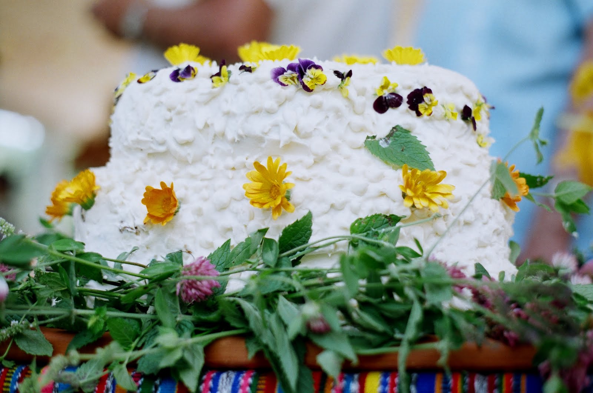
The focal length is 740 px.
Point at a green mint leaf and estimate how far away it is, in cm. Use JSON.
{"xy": [400, 149], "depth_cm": 52.6}
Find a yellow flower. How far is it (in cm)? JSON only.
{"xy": [269, 187], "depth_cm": 51.3}
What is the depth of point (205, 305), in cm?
47.8
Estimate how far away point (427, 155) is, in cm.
52.2
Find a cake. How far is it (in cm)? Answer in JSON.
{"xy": [301, 153], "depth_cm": 53.0}
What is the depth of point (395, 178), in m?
0.518
